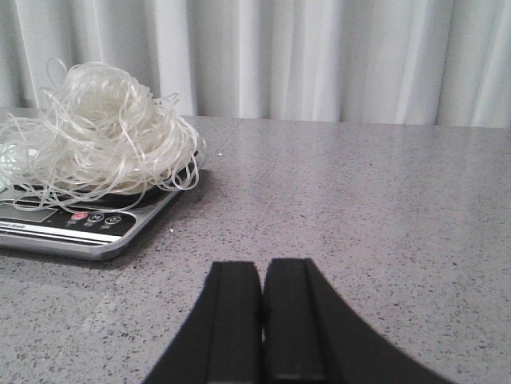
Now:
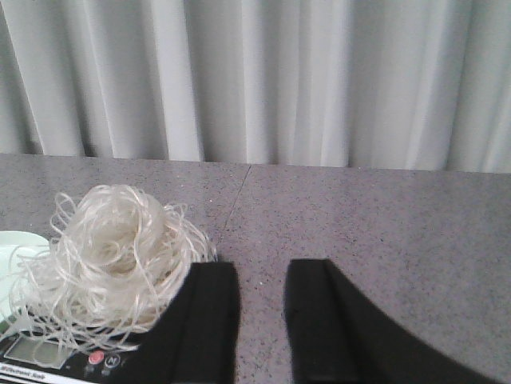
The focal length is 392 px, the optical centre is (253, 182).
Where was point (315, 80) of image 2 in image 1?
[308, 32]
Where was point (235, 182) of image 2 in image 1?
[227, 128]
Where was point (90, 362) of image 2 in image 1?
[73, 218]
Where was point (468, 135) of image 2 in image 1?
[456, 90]
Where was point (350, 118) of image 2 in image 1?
[342, 72]
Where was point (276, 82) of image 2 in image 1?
[270, 35]
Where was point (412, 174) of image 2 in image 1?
[401, 127]
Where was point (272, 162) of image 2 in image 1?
[265, 116]
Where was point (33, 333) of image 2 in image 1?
[13, 200]
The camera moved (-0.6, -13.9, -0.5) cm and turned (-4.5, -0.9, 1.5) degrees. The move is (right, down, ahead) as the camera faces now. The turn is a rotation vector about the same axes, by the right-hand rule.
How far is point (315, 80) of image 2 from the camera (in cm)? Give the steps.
In image 1: (308, 32)
Lens distortion: small
Without the rotation = (308, 32) rotated by (4.5, 0.9, -1.5) degrees = (312, -6)
Disparity in y = -6 - 80 = -86 px
Pixels from centre = -6 - 182 = -188 px
Depth = (focal length * move down - pixels from centre * move ahead) / disparity = (392 * (-13.9) - (-188) * (-0.5)) / (-86) = (-5448.8 - 94) / (-86) = -5542.8 / (-86) = 64.5 cm
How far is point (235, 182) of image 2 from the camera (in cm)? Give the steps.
In image 1: (227, 128)
Lens distortion: small
Without the rotation = (227, 128) rotated by (4.5, 0.9, -1.5) degrees = (231, 97)
Disparity in y = 97 - 182 = -85 px
Pixels from centre = 97 - 182 = -85 px
Depth = (focal length * move down - pixels from centre * move ahead) / disparity = (392 * (-13.9) - (-85) * (-0.5)) / (-85) = (-5448.8 - 42.5) / (-85) = -5491.3 / (-85) = 64.6 cm
